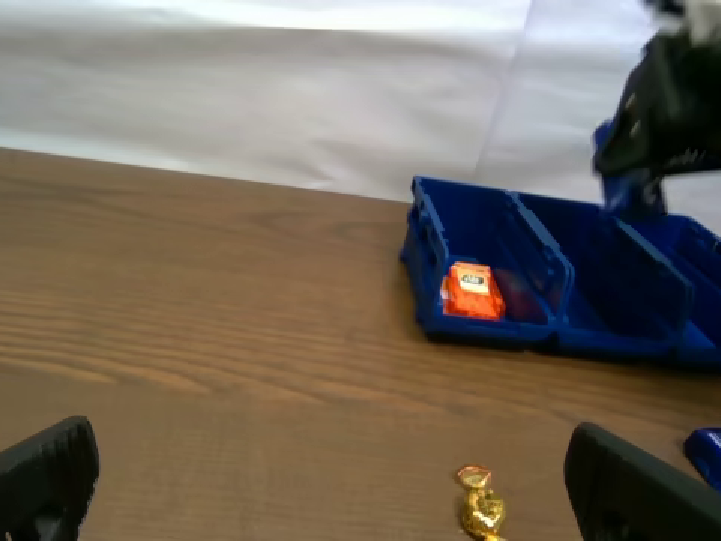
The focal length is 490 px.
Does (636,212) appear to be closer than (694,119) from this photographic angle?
No

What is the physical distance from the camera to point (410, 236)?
499 mm

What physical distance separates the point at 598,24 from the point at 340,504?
56.8 cm

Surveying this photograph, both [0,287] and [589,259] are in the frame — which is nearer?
[0,287]

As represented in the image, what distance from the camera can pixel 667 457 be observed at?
1.163ft

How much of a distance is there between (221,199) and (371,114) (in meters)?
0.205

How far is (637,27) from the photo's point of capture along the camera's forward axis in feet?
1.848

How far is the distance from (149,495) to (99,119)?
47.2 centimetres

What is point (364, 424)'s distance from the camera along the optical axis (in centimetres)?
32.1

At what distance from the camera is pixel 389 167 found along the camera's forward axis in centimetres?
62.3

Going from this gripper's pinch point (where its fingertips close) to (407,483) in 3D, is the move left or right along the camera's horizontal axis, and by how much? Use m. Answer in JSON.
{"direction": "right", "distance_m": 0.035}

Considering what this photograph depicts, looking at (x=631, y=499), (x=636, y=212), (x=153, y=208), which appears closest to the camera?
(x=631, y=499)

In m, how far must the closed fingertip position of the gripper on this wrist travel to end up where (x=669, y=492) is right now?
0.057

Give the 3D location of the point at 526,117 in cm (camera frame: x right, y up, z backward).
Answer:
(20.0, 18.5, -60.6)

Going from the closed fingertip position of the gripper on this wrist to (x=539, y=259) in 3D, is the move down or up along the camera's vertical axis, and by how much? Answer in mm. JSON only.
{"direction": "up", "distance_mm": 46}

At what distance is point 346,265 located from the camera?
1.587ft

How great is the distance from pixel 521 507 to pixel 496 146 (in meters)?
0.448

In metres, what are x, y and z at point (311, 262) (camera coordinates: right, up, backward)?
(-0.049, 0.008, -0.477)

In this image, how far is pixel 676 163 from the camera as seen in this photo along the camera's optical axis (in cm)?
34.0

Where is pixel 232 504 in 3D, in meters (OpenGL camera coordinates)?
(-0.069, -0.125, -0.254)

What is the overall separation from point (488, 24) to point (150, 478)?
54.5cm

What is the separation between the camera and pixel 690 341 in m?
0.424

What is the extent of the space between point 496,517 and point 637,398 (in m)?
0.207

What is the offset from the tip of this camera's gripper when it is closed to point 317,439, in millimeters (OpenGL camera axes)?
(-20, -70, -206)

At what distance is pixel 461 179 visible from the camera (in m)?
0.643

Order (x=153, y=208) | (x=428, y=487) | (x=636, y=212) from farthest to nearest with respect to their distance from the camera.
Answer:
(x=153, y=208), (x=636, y=212), (x=428, y=487)

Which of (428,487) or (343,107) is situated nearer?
(428,487)
